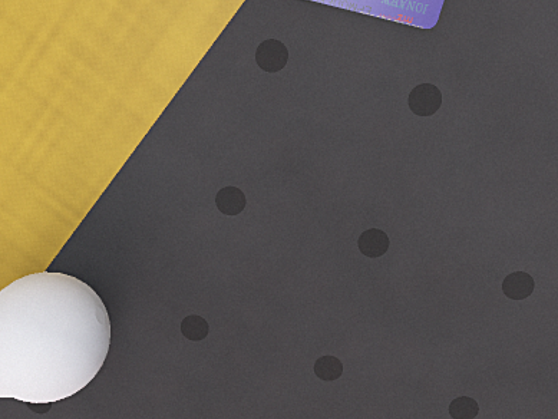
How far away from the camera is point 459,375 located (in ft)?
0.782

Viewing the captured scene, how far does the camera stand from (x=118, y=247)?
0.229 meters

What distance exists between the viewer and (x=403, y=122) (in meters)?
0.211

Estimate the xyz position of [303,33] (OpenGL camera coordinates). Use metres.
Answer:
(0.008, 0.058, -0.203)

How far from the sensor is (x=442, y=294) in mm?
229

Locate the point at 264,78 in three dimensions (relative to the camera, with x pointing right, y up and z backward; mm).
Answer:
(-5, 44, -208)

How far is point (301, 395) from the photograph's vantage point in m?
0.244

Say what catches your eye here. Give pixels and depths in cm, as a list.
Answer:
- bulb (12, 349): 19.4 cm

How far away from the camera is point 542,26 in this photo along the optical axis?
20.0 centimetres

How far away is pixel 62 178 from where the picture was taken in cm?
22.1

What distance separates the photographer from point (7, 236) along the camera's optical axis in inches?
9.02
